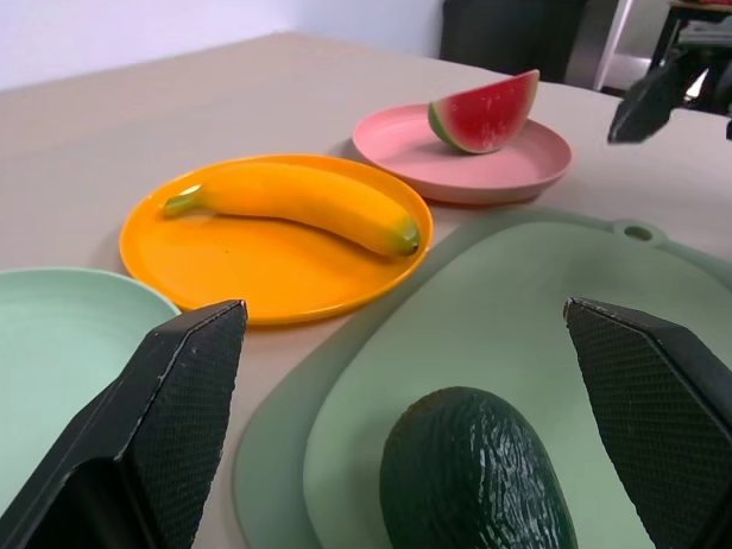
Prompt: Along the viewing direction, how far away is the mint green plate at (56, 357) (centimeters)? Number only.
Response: 21.5

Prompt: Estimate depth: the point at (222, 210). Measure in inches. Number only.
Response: 12.2

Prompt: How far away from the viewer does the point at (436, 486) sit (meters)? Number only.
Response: 0.125

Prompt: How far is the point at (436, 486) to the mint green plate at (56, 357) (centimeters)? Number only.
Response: 18.8

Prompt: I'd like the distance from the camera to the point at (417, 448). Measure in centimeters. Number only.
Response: 13.5

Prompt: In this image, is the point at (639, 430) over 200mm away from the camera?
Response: No

